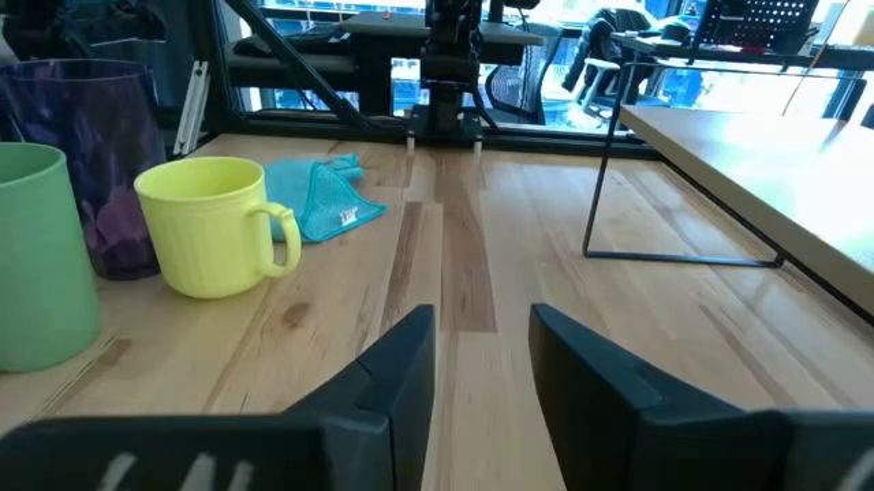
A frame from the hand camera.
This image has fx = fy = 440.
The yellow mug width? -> around 9.4 centimetres
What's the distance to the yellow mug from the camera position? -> around 30.5 centimetres
